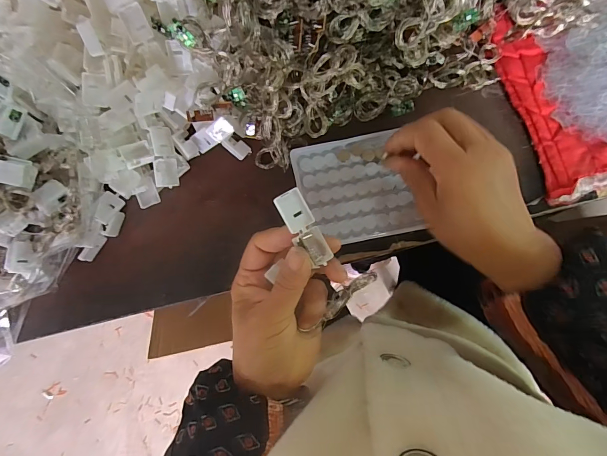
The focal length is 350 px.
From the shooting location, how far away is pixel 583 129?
32.6 cm

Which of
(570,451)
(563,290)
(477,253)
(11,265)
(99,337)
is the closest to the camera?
(570,451)

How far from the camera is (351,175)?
0.319 meters

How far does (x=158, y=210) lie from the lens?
0.342 metres

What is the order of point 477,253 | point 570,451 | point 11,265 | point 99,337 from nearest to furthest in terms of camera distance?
point 570,451 → point 477,253 → point 11,265 → point 99,337

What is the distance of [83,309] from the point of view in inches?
13.38

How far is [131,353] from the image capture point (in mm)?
1051

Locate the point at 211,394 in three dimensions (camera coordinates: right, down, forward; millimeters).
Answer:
(-66, 119, 250)

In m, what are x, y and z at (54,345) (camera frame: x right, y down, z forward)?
(-0.752, 0.353, 1.053)

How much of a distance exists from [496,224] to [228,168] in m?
0.235

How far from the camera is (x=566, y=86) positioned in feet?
1.069

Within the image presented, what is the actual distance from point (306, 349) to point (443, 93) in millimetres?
269

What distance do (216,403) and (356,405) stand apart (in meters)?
0.100

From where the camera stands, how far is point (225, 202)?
1.128 feet

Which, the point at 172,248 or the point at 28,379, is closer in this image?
the point at 172,248

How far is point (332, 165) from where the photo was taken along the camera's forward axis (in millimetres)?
324

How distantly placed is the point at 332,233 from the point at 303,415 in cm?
14.7

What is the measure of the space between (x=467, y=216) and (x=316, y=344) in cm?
14.9

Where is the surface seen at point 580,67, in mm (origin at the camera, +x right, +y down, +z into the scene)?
(258, -149, 324)

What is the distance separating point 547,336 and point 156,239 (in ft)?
1.099

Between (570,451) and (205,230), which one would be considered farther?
(205,230)

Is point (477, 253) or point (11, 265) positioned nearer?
point (477, 253)

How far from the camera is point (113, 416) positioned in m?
1.056
